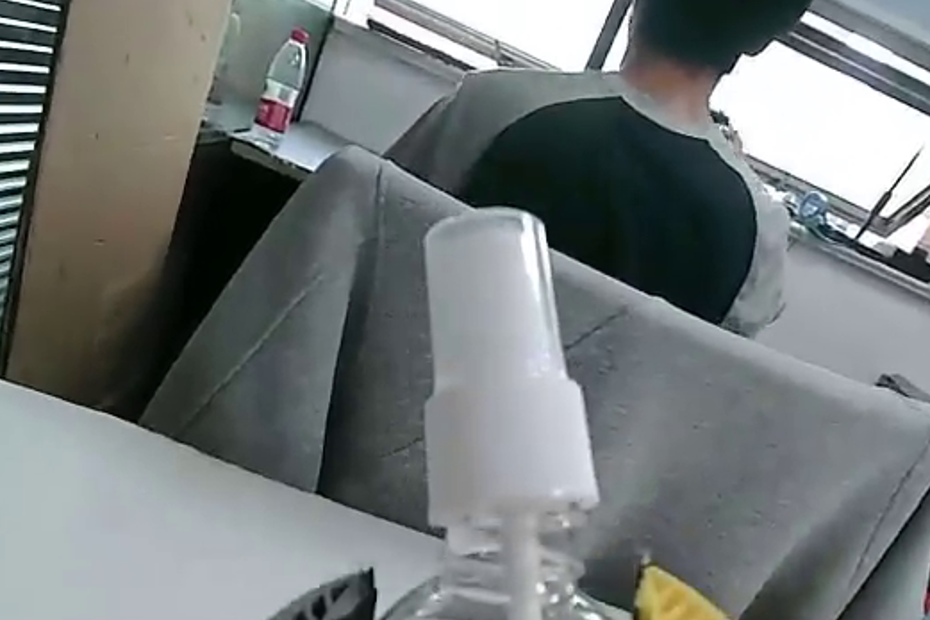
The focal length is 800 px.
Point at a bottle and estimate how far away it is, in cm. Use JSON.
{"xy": [290, 67], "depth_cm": 142.8}
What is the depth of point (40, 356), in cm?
105.0
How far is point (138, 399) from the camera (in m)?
1.492
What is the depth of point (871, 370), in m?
2.178
